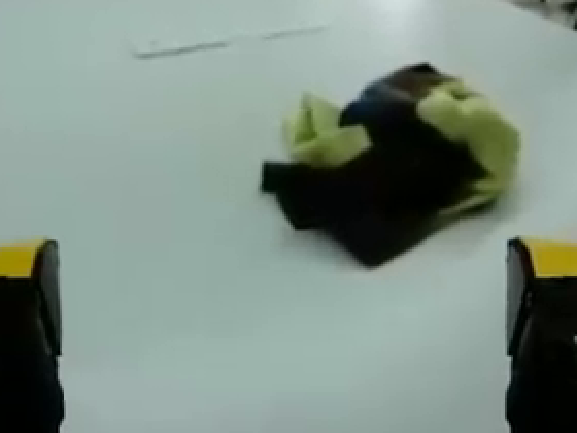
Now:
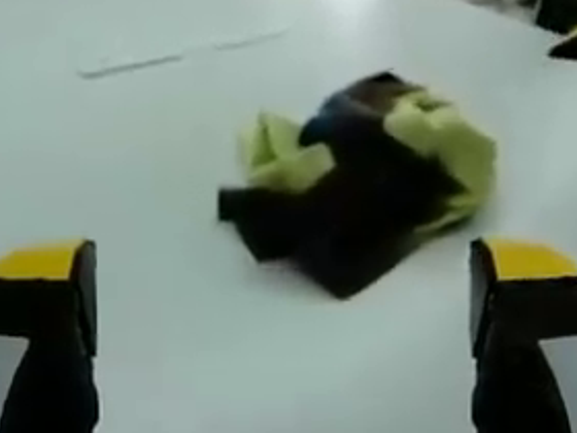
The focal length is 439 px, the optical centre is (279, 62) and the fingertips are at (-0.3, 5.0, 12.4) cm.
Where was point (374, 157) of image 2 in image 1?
[410, 145]
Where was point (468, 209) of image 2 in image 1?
[492, 193]
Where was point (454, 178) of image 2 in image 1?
[479, 163]
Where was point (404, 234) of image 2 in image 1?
[432, 214]
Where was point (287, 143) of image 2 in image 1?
[328, 123]
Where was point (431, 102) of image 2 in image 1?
[464, 92]
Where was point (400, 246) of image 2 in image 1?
[428, 224]
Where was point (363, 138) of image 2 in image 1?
[398, 123]
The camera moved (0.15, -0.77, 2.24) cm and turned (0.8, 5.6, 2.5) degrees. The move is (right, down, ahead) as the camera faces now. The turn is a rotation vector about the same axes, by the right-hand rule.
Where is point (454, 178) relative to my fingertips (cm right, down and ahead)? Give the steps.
Match in image 1: (479, 163)
Lens distortion: too large to triangulate
Depth ~ 28.4 cm
Right of the camera ~ 12.4 cm
Down from the camera ~ 8.2 cm
From the fingertips = (right, down, depth) - fingertips = (12.4, 8.2, 28.4) - (-0.3, 5.0, 12.4) = (12.7, 3.2, 16.0) cm
Is that point where the fingertips would close? no
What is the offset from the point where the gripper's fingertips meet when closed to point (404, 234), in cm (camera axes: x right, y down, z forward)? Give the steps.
Match in image 1: (432, 214)
Lens distortion: too large to triangulate
Depth ~ 26.7 cm
Right of the camera ~ 8.4 cm
Down from the camera ~ 11.4 cm
From the fingertips = (right, down, depth) - fingertips = (8.4, 11.4, 26.7) - (-0.3, 5.0, 12.4) = (8.7, 6.4, 14.3) cm
Is that point where the fingertips would close? no
